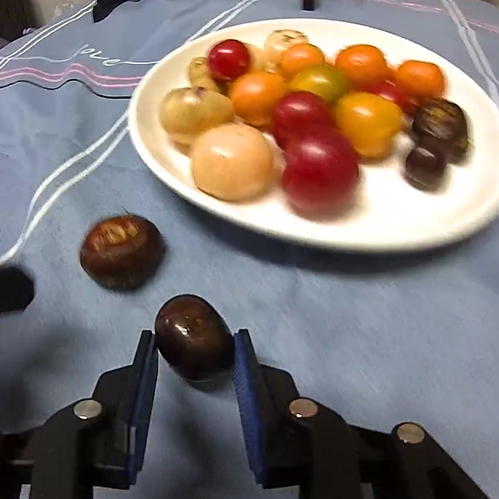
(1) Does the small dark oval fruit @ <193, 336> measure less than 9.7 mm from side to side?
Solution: no
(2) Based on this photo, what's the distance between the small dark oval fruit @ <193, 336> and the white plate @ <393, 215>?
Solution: around 12.7 cm
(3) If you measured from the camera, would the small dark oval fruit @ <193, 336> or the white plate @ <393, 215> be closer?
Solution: the small dark oval fruit
